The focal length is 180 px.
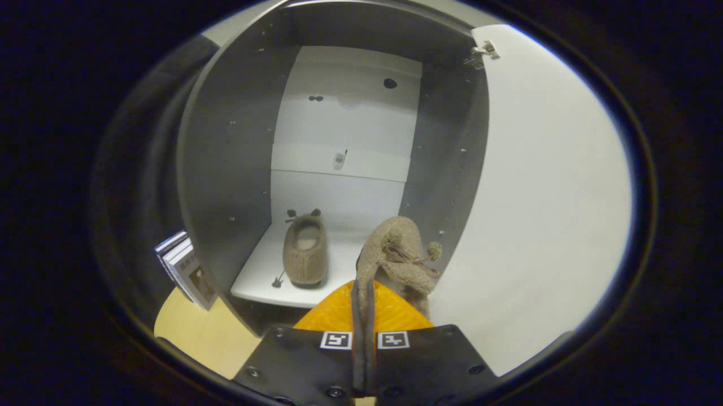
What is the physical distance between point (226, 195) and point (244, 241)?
0.383 feet

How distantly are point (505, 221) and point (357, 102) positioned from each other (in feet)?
1.458

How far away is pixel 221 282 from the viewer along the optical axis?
0.620 ft

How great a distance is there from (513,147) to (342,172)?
1.286 ft

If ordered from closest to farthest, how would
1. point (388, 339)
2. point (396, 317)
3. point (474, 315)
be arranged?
1. point (388, 339)
2. point (396, 317)
3. point (474, 315)

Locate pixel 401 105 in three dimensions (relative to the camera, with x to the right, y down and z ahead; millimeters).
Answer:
(97, -327, 419)

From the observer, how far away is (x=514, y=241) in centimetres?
15.5

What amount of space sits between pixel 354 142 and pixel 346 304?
431mm

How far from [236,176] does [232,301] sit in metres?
0.242

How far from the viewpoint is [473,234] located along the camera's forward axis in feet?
0.747

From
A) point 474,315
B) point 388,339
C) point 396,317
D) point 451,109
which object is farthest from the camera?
point 451,109

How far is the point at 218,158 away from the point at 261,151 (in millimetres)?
171

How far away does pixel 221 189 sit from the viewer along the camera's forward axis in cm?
20.3

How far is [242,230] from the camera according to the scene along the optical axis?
0.283 m

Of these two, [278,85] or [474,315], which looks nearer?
[474,315]

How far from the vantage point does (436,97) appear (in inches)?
12.92

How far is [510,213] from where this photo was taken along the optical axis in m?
0.164

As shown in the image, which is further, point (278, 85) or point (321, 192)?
point (321, 192)

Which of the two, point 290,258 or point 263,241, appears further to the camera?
point 263,241

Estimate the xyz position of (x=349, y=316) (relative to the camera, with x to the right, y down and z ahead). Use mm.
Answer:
(-10, 71, 91)

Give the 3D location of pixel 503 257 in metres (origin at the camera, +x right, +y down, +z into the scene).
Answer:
(0.161, 0.064, 0.166)

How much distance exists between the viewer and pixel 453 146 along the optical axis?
289 millimetres

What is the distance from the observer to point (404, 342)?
0.060 m
